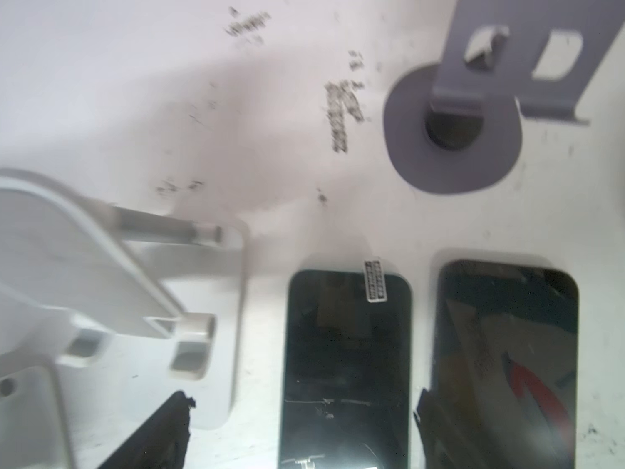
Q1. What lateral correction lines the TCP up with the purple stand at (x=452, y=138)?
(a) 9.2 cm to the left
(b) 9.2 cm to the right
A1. b

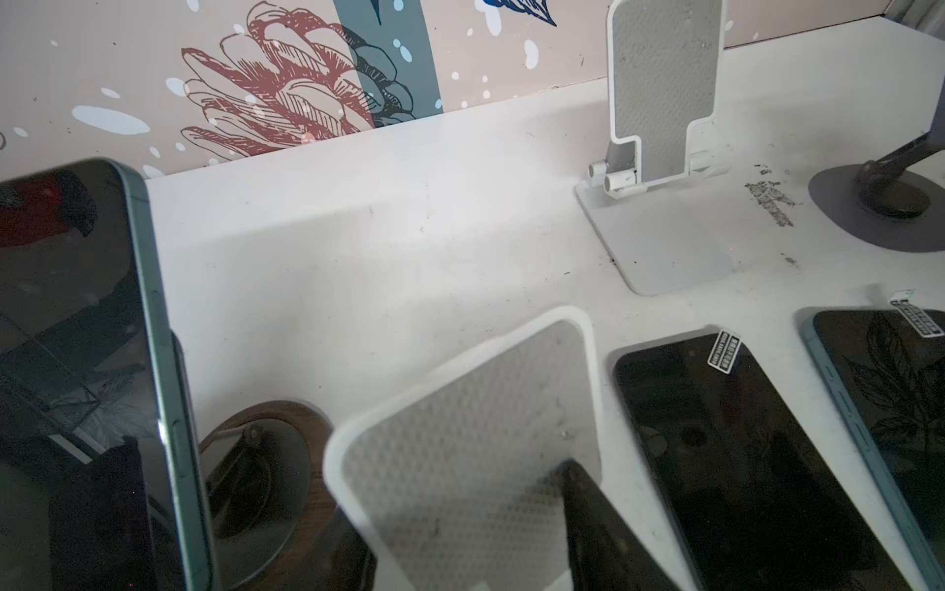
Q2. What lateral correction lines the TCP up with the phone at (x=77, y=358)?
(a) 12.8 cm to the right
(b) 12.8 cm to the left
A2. b

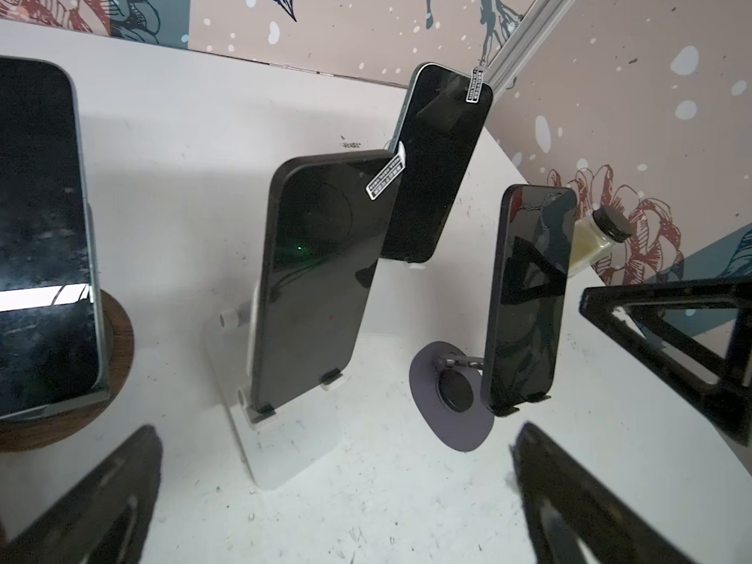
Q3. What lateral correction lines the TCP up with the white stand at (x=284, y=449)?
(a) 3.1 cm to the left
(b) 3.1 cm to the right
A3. a

